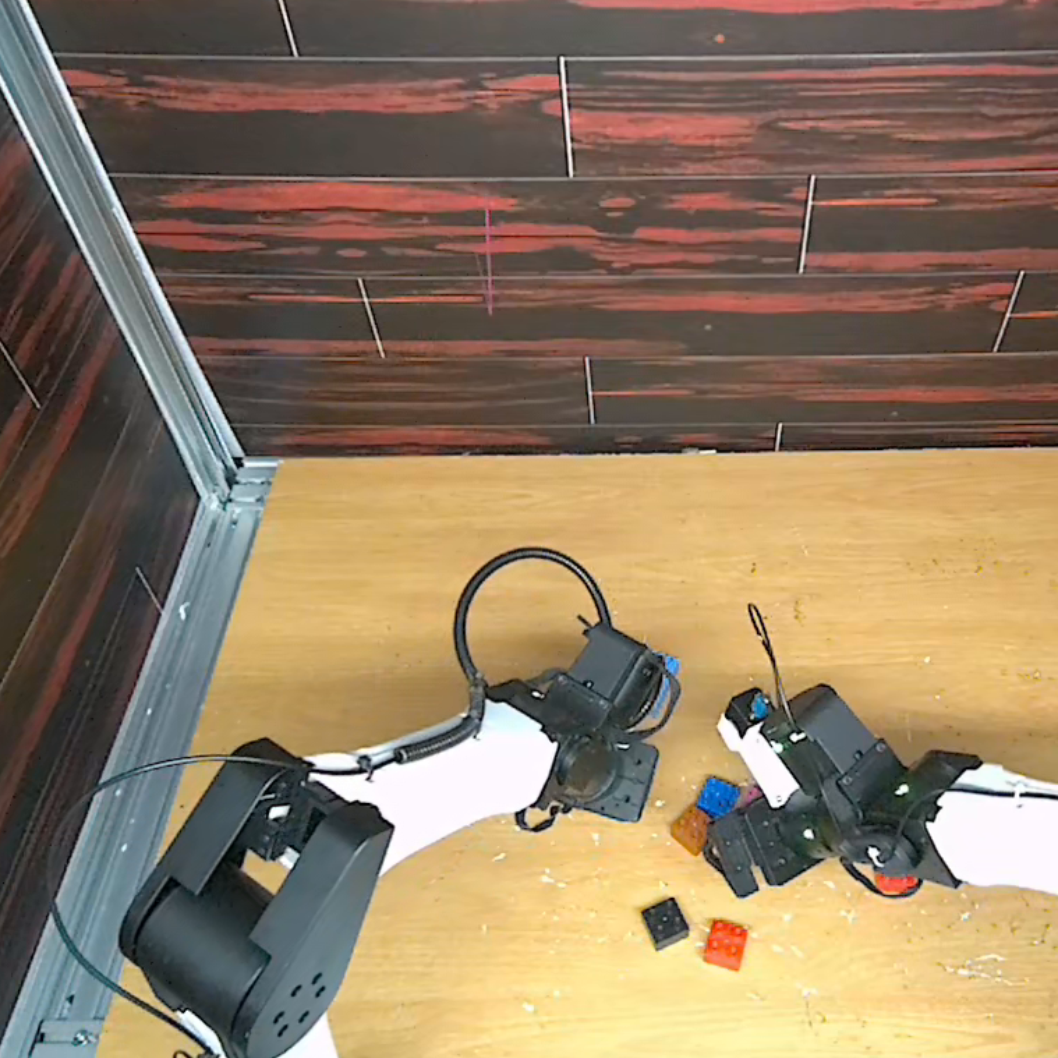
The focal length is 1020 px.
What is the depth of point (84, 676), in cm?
99.5
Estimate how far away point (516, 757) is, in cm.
66.4
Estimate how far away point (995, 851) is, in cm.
60.3
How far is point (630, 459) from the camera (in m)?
1.24
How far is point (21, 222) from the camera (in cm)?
90.1
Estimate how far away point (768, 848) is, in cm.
80.4
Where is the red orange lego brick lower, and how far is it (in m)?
(725, 945), 0.857 m
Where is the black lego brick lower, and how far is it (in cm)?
(662, 920), 86.8 cm
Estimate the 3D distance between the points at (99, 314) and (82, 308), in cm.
3.2
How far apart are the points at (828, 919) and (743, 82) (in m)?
0.73
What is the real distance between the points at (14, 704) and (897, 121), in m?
0.92
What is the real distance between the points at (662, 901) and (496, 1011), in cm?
16.3
